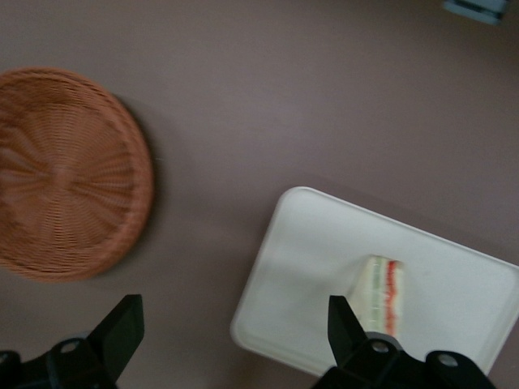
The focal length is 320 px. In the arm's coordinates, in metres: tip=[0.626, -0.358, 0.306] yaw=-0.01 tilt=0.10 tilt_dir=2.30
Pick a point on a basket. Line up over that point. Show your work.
Basket: at (97, 243)
Going straight down, the gripper lands at: (266, 216)
Error right in the picture ≈ -0.254 m
Error up in the picture ≈ -0.040 m
Picture right, in the arm's axes = (cos(yaw), sin(yaw)) = (cos(-0.01), sin(-0.01)) = (1.000, -0.010)
Picture up, in the arm's axes = (-sin(yaw), cos(yaw)) = (0.010, 1.000)
Move = error right × picture right + error up × picture up = -0.254 × (1.000, -0.010) + (-0.040) × (0.010, 1.000) = (-0.254, -0.037) m
Goal = tip + move = (0.626, -0.358) + (-0.254, -0.037) = (0.372, -0.395) m
Distance to move = √((-0.254)² + (-0.037)²) = 0.257 m
Lined up to begin with (within 0.02 m)? 0.257 ≥ 0.02, so no
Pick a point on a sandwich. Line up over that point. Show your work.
Sandwich: at (381, 292)
Going straight down, the gripper lands at: (266, 216)
Error right in the picture ≈ 0.154 m
Error up in the picture ≈ -0.095 m
Picture right, in the arm's axes = (cos(yaw), sin(yaw)) = (cos(-0.01), sin(-0.01)) = (1.000, -0.010)
Picture up, in the arm's axes = (-sin(yaw), cos(yaw)) = (0.010, 1.000)
Move = error right × picture right + error up × picture up = 0.154 × (1.000, -0.010) + (-0.095) × (0.010, 1.000) = (0.153, -0.097) m
Goal = tip + move = (0.626, -0.358) + (0.153, -0.097) = (0.779, -0.455) m
Distance to move = √(0.153² + (-0.097)²) = 0.181 m
Lined up to begin with (within 0.02 m)? 0.181 ≥ 0.02, so no
